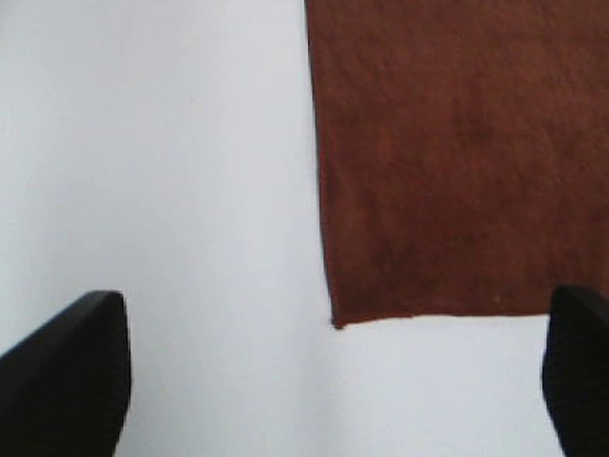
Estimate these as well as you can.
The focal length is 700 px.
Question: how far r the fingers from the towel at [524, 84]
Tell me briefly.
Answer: Estimated at 0.353 meters.

